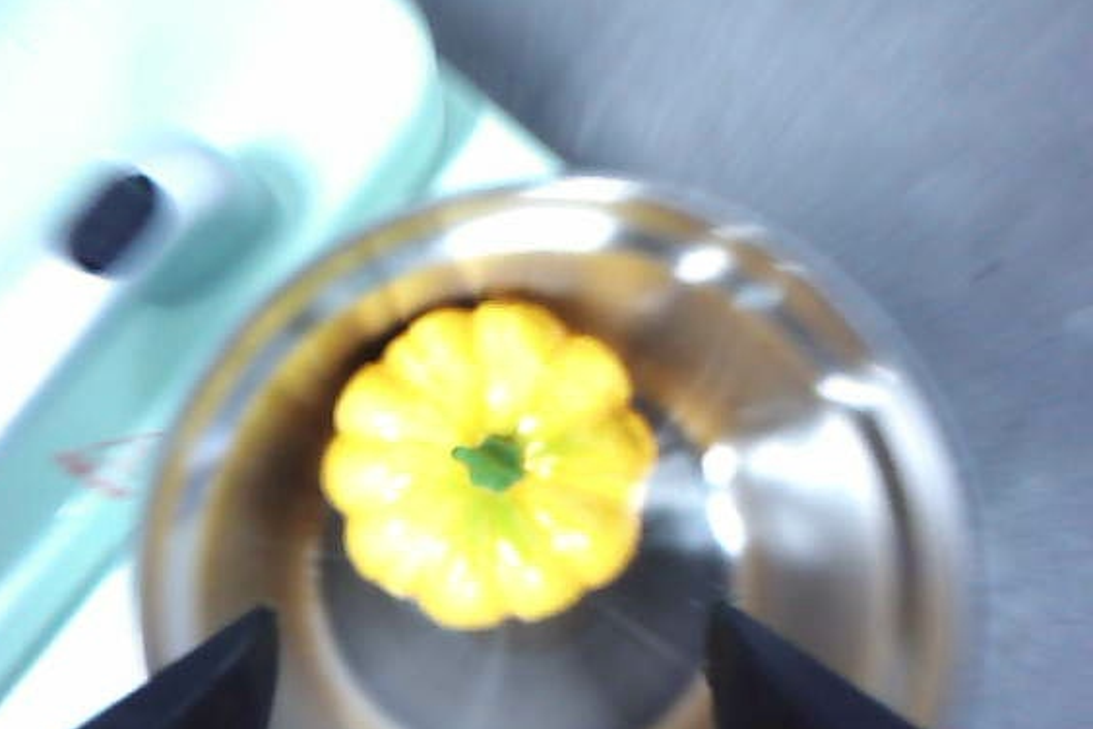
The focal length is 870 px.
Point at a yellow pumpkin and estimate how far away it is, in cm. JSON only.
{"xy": [489, 458], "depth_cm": 18.8}
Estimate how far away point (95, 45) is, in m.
0.21
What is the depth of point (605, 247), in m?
0.17
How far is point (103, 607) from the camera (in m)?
0.24
